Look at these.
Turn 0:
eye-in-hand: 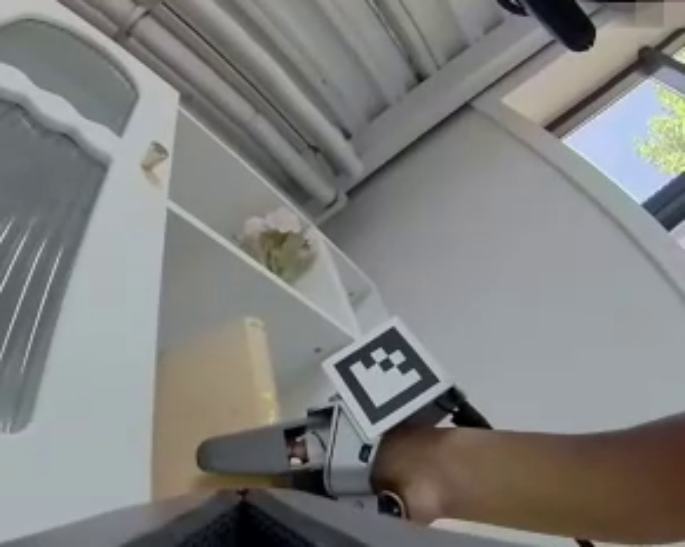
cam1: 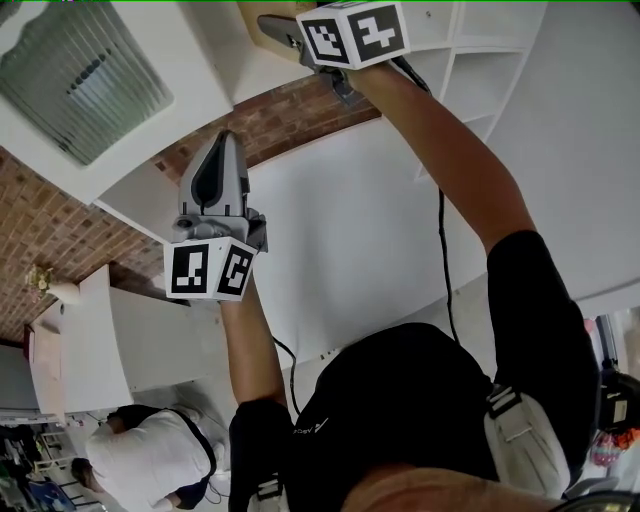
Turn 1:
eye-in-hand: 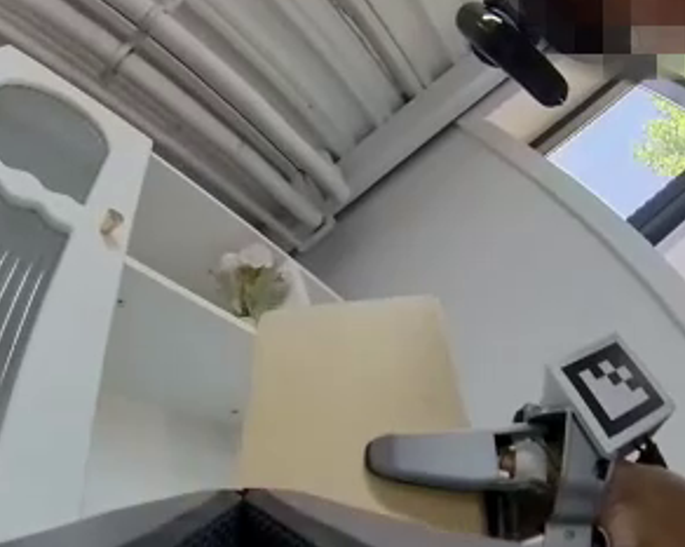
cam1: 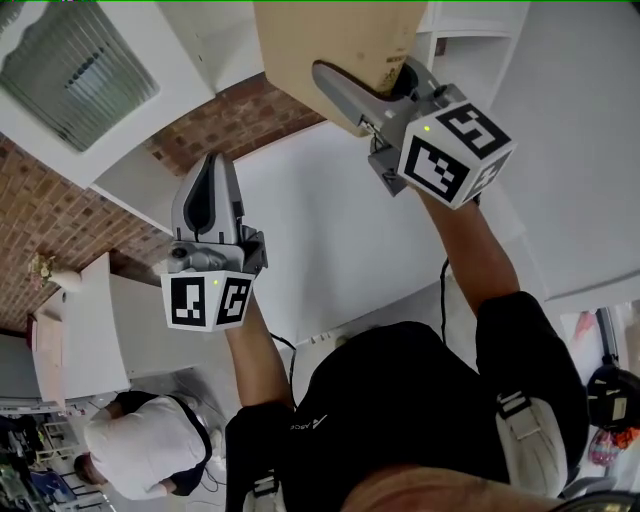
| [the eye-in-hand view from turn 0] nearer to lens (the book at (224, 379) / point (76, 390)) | Point (76, 390) |
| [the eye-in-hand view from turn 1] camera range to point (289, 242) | 170.6 centimeters |
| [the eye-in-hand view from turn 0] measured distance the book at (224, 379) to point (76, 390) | 18.8 centimeters |
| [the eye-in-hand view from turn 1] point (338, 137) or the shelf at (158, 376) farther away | Point (338, 137) |
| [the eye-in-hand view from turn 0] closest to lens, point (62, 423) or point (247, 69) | Point (62, 423) |
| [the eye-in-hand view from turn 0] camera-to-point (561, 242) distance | 120.2 centimeters |
